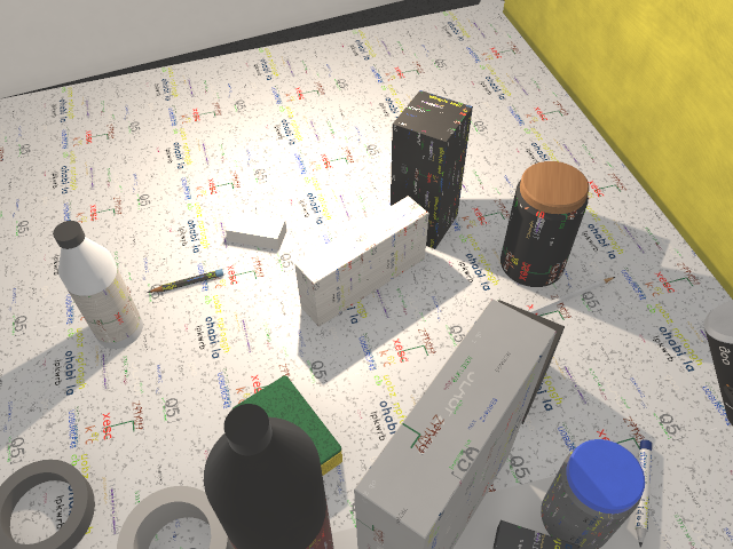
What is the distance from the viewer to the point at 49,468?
2.363ft

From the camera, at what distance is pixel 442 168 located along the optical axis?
2.692 ft

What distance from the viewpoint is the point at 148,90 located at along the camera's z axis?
1172mm

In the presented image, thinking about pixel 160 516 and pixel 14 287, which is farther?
pixel 14 287

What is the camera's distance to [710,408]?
78.9 cm

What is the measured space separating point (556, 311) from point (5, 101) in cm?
98.9

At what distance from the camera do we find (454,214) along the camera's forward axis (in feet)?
3.134

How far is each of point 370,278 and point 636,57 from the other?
20.27 inches

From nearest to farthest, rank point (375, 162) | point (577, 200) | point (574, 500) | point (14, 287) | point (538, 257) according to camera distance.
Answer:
1. point (574, 500)
2. point (577, 200)
3. point (538, 257)
4. point (14, 287)
5. point (375, 162)

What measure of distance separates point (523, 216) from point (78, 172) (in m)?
0.689

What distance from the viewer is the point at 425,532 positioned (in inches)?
17.94

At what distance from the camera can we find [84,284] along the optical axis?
73.7cm

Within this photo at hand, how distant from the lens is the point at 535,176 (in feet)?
2.643

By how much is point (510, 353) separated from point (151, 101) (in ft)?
2.828

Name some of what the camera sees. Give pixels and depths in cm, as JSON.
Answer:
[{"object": "marker", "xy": [645, 502], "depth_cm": 71.0}, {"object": "box", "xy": [362, 260], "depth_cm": 82.5}]

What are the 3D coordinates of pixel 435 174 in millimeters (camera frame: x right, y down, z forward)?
(85, -123, 833)

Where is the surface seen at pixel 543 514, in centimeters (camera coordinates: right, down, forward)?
(17.9, 24.4, 69.8)

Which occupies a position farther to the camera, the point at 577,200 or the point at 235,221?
the point at 235,221
